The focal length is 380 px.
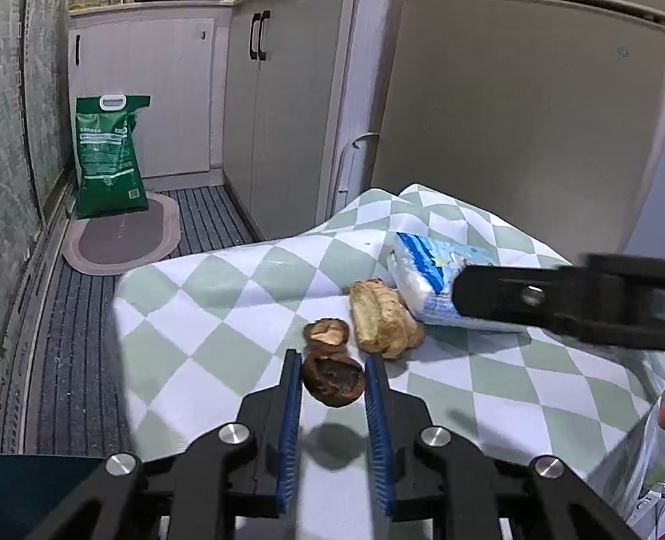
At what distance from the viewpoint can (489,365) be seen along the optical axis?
0.17m

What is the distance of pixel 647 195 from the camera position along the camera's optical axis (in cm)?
24.7

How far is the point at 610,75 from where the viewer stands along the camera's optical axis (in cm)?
23.2

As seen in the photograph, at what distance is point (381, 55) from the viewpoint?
0.54 metres

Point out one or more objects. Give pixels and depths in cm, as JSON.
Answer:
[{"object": "oval mat", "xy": [123, 244], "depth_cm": 100.4}, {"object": "tall fridge", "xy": [534, 104], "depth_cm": 31.7}, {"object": "green sack", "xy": [109, 157], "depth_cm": 107.3}, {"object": "blue-and-white packet", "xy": [426, 268], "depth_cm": 17.5}]

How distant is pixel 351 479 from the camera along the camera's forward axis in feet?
0.36

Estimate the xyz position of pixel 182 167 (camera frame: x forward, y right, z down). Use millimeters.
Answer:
(1334, -573, -391)

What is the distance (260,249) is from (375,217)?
102 mm

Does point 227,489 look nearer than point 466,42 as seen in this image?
Yes

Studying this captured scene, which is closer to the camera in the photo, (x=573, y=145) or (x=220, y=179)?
(x=573, y=145)

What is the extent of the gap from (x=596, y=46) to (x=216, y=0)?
49.71 inches

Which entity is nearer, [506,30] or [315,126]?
[506,30]

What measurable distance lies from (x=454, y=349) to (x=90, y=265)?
3.347ft

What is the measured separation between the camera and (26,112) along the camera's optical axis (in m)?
0.62

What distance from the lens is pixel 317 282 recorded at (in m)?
0.20

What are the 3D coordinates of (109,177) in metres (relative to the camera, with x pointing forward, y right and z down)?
(1.085, -0.743, -0.308)

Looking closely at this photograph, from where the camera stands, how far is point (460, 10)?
363 mm

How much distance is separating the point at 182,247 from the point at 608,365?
1066mm
